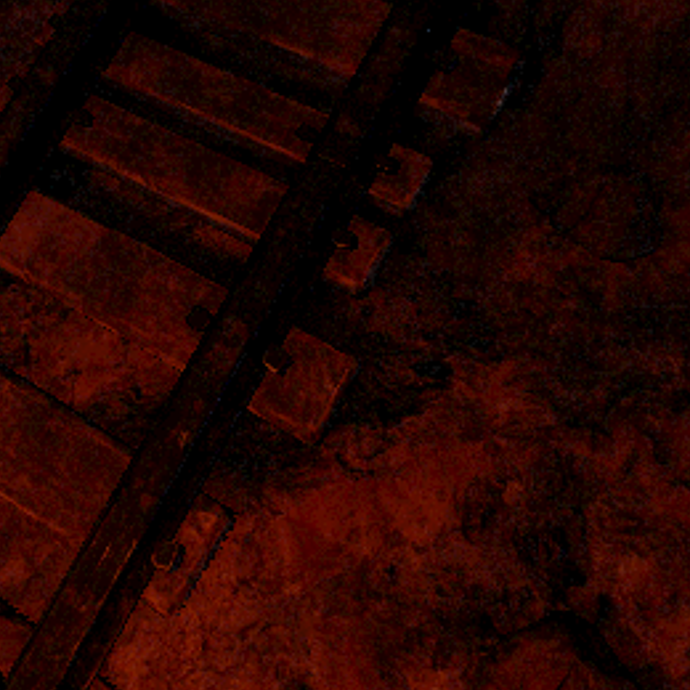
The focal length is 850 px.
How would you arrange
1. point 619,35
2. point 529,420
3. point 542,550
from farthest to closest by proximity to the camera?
point 619,35 → point 529,420 → point 542,550

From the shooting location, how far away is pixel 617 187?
75.5 inches

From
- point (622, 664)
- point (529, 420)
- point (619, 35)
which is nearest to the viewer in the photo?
point (622, 664)

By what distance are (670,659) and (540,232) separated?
0.88 metres

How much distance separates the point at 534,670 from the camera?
5.24 feet

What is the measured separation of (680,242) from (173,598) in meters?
1.33

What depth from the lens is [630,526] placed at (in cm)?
179

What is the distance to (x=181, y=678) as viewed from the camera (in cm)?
170

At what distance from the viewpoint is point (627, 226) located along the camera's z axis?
6.30 ft

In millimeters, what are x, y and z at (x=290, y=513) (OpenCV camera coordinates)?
(-123, 339, 1795)

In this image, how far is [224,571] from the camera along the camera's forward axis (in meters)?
1.76

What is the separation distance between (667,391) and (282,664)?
963 mm

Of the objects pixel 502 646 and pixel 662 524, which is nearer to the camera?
pixel 502 646

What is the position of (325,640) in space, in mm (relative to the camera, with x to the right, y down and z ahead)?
(-52, 556, 1704)

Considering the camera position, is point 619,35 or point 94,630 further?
point 619,35

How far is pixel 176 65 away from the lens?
76.4 inches

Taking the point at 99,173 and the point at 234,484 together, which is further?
the point at 99,173

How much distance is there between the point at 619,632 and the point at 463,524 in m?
0.32

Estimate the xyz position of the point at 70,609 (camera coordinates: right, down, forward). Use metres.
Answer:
(-0.53, 0.50, 1.63)

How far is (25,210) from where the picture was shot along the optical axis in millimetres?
1899

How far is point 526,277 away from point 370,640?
835mm

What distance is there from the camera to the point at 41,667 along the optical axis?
161cm

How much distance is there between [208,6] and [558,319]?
1091mm
